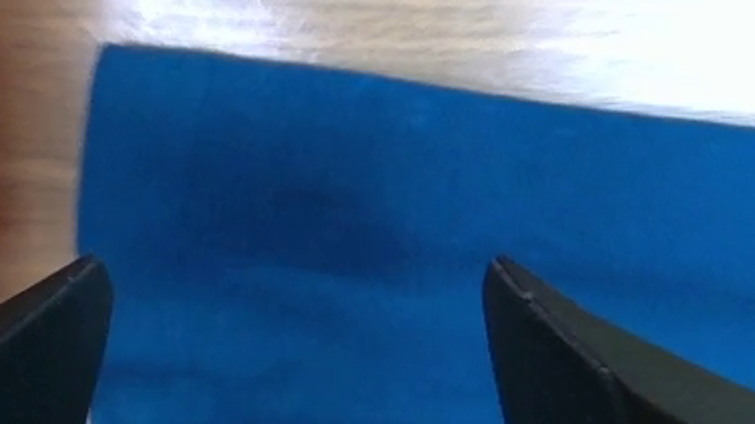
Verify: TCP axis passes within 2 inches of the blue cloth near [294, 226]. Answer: yep
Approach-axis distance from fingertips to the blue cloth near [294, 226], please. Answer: 3.2 centimeters
